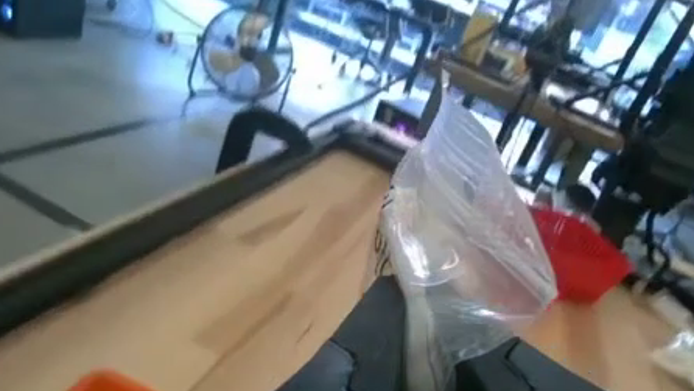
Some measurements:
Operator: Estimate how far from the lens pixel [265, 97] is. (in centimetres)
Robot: Approximately 328.6 cm.
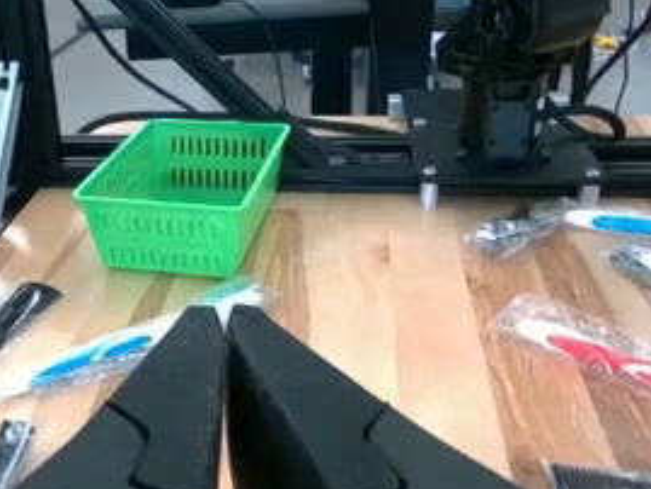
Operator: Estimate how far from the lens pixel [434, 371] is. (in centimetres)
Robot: Approximately 42.4 cm.
